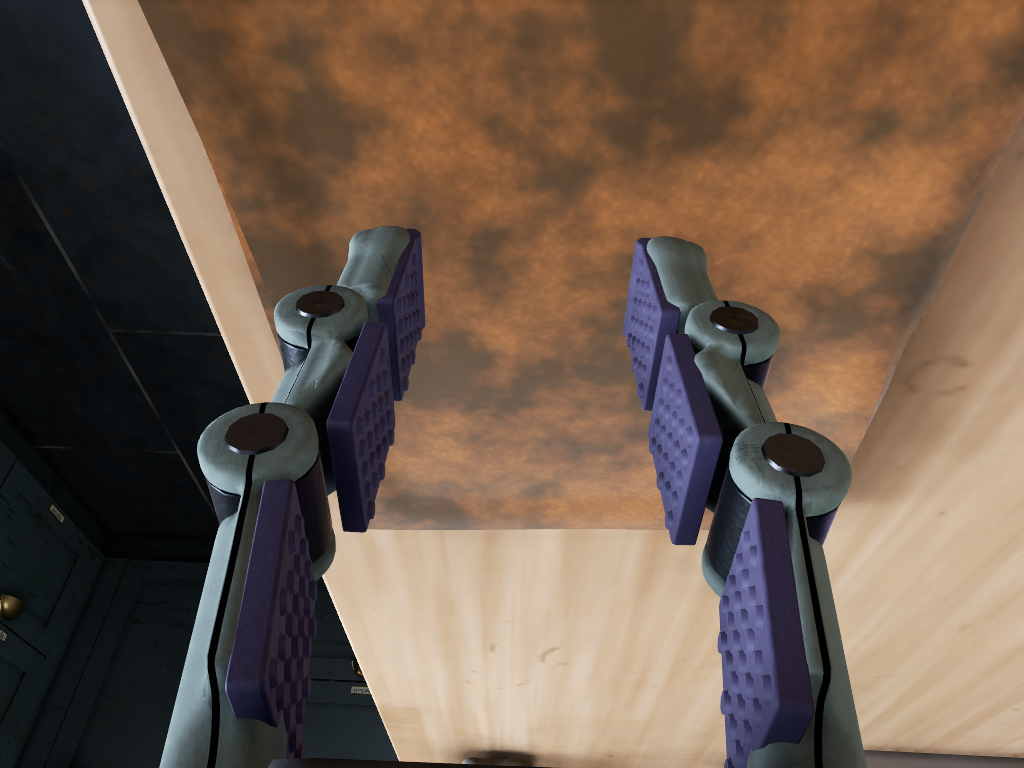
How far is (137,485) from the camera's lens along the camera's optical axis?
6.759ft

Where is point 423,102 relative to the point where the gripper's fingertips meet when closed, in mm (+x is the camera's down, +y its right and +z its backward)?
(-49, -21, -18)

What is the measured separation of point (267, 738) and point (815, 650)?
0.055 m

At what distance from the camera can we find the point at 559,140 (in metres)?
0.163

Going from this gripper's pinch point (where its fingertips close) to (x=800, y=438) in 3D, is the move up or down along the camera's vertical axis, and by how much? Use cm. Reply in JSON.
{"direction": "down", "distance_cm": 1.7}

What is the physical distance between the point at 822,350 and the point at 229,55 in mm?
164

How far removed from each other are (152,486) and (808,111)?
2.203 metres

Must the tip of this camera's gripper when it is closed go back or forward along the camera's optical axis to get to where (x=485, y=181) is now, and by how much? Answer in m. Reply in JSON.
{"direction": "forward", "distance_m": 0.032}

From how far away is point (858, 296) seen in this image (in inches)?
7.53

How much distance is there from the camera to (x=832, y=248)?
182mm

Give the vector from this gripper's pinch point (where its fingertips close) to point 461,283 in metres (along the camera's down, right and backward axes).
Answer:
(-0.016, -0.016, -0.057)

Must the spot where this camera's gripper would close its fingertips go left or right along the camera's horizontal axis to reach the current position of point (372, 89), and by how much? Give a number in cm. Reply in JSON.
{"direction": "left", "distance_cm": 3.1}

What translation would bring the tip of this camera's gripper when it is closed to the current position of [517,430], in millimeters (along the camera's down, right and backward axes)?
(25, -1, -105)

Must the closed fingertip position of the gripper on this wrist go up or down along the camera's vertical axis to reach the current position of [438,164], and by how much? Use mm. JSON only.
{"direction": "up", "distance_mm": 39}

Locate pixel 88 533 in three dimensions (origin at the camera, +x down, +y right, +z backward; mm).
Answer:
(439, -1244, -2198)

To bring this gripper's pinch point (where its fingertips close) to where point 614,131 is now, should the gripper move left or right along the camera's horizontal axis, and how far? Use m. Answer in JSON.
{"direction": "right", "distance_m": 0.020}

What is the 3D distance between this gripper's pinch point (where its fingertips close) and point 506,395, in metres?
0.092

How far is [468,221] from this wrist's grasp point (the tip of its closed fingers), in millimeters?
52

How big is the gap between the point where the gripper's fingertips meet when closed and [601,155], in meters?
0.051

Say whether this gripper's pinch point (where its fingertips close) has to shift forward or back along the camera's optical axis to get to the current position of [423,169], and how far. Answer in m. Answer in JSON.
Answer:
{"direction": "forward", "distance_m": 0.030}
